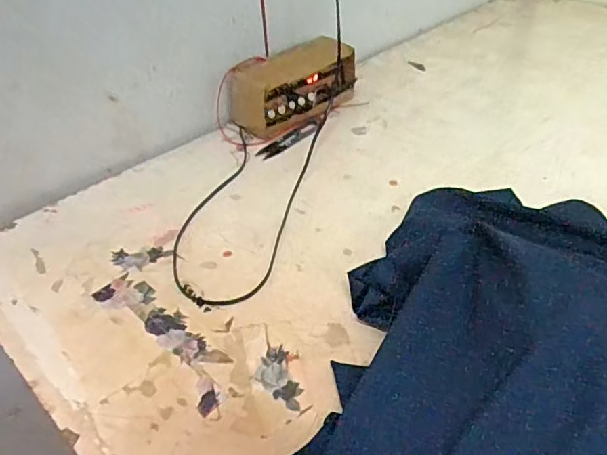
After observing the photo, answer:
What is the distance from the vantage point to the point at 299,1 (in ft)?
2.478

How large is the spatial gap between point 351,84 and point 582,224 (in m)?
0.401

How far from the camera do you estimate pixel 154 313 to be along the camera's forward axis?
0.498 m

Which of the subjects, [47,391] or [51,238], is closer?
[47,391]

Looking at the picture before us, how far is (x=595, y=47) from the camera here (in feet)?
2.907

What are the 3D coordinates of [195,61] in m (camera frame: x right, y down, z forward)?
(-0.136, -0.210, 0.679)

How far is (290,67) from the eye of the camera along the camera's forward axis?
2.340ft

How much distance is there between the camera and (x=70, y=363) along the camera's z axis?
0.461 m

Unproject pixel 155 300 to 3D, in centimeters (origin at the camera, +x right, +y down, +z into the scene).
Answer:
(-13.9, 6.9, 50.9)

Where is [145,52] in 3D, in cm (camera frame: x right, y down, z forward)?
(-18.4, -20.5, 63.2)

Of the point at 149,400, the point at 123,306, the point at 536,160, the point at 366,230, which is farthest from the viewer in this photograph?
the point at 536,160

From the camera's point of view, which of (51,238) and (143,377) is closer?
(143,377)

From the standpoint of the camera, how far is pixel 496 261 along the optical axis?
0.423 metres

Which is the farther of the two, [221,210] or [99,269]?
[221,210]

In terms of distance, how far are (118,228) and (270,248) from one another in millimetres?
172

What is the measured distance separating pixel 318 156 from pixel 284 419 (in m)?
0.358

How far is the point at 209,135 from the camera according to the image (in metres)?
0.716

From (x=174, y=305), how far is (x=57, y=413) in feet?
0.415

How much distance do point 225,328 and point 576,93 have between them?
0.638 metres

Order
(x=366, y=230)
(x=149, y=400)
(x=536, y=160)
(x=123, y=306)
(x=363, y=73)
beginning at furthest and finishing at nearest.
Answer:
(x=363, y=73), (x=536, y=160), (x=366, y=230), (x=123, y=306), (x=149, y=400)

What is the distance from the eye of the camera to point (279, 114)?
71.4 centimetres

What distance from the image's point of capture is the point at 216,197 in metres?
0.621

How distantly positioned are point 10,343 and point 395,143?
1.587 feet
